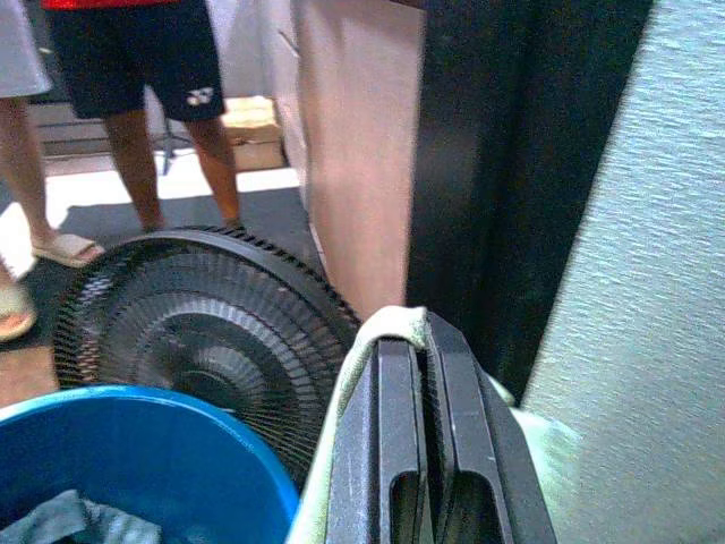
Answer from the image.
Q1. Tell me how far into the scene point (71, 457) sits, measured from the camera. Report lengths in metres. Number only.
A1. 0.421

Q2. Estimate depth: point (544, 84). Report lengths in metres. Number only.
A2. 0.191

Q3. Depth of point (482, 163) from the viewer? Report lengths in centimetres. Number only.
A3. 22.6

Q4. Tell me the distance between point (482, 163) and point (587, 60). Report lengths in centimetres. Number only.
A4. 6.4

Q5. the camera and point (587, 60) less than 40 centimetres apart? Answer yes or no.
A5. yes

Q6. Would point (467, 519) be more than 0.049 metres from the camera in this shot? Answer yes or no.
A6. yes

